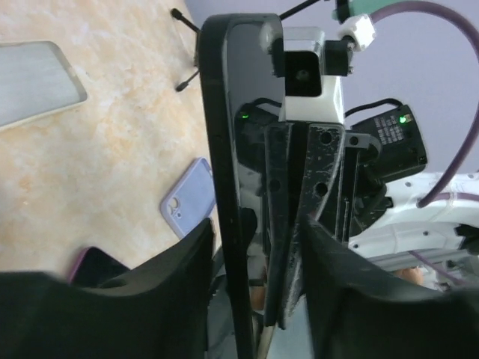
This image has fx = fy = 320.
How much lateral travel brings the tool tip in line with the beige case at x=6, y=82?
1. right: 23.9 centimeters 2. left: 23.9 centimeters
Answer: 2.
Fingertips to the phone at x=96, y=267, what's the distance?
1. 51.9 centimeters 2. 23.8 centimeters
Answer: 2.
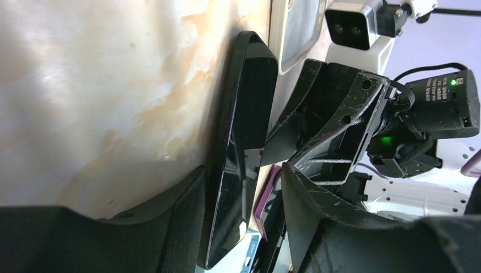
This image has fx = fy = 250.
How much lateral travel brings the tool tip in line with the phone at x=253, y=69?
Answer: right: 0.5 centimeters
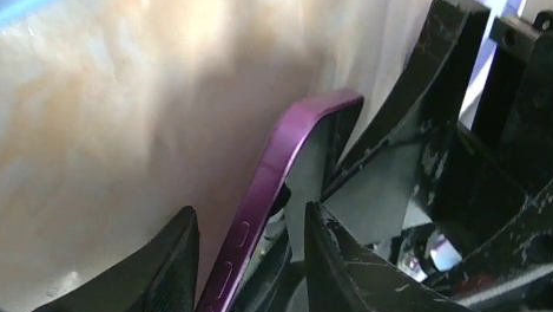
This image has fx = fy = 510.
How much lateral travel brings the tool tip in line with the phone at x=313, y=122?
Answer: right: 1.9 centimeters
